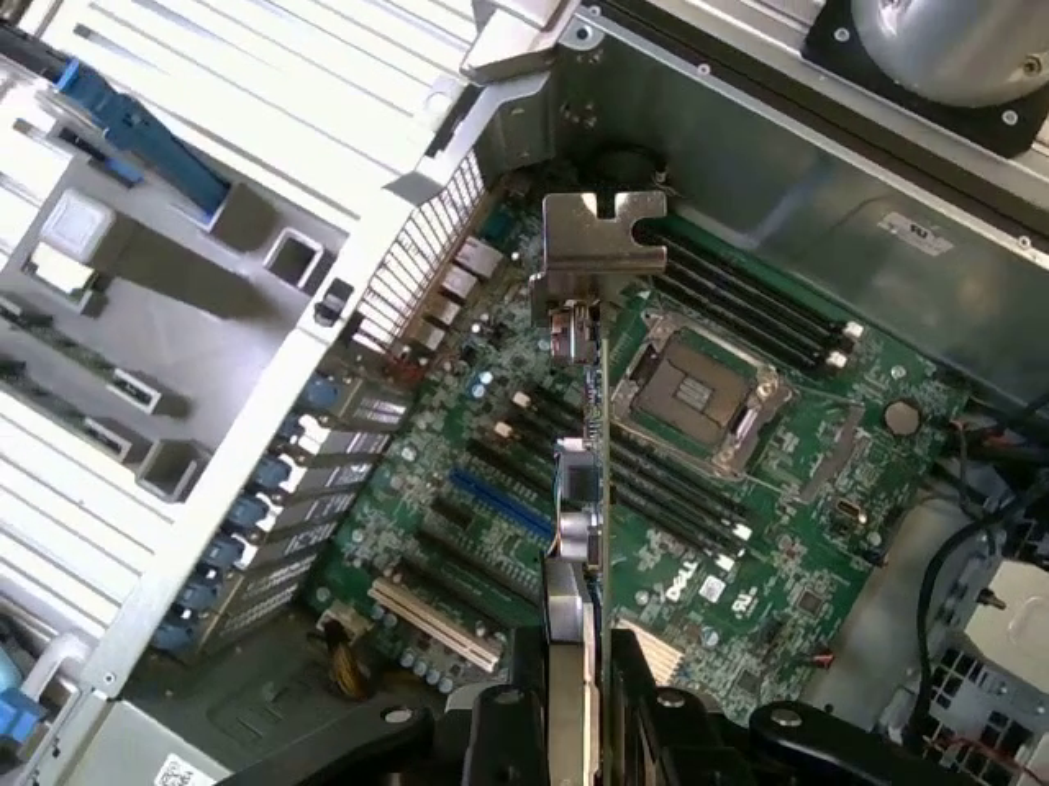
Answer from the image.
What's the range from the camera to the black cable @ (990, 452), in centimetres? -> 37.1 centimeters
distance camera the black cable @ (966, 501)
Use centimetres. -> 37.3 centimeters
